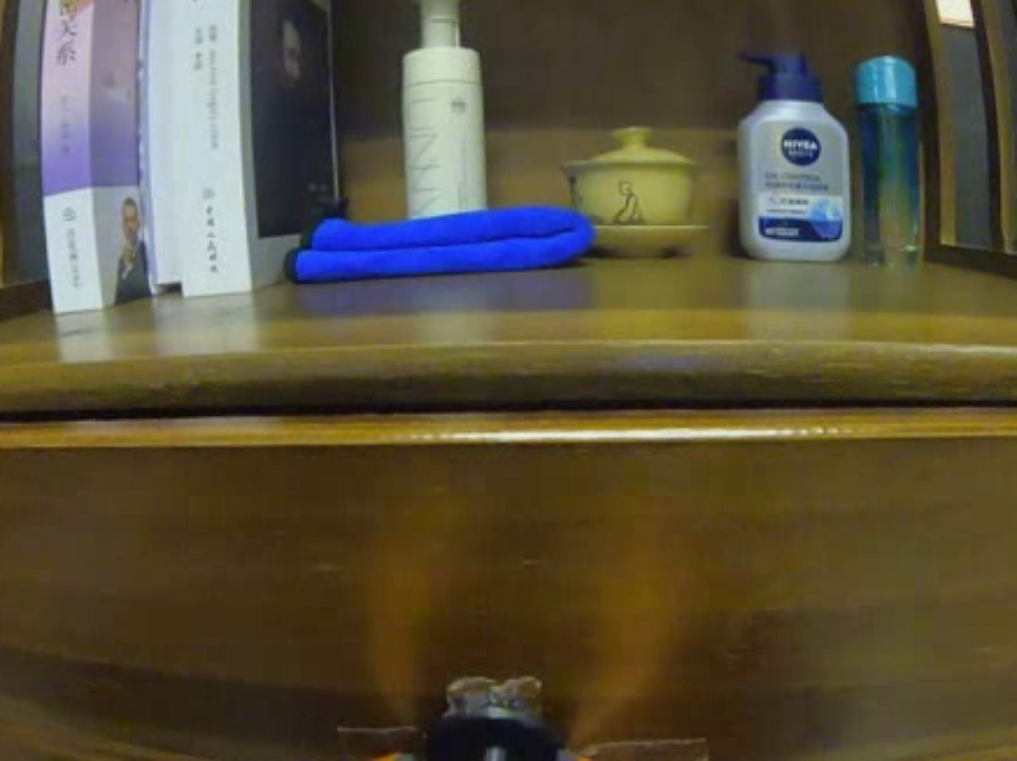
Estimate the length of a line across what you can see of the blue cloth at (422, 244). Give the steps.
True span ≈ 13.7 cm
Edge pixels: (295, 253), (592, 233)
Span in pixels = √((592 - 295)² + (253 - 233)²) = 298 px
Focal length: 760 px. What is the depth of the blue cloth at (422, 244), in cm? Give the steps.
Distance from the camera = focal length × true span / span in pixels = 760 × 13.7 / 298 = 34.9 cm
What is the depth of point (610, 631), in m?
0.143
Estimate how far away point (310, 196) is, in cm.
39.3
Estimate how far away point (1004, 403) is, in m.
0.126
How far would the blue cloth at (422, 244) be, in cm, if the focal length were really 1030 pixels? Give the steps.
Distance from the camera = focal length × true span / span in pixels = 1030 × 13.7 / 298 = 47.4 cm
